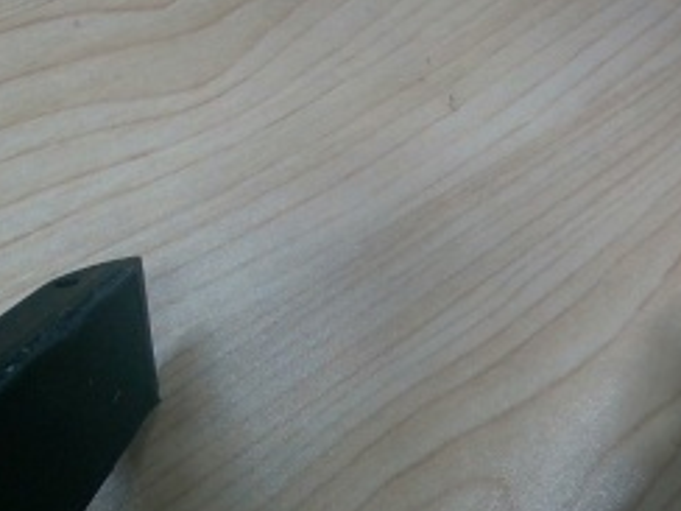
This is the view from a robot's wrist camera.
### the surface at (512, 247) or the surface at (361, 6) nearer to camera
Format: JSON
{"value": "surface at (512, 247)"}

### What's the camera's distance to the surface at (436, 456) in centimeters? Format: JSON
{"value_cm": 9.2}

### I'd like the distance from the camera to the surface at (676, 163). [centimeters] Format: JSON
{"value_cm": 11.2}

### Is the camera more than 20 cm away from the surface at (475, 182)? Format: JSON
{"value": false}

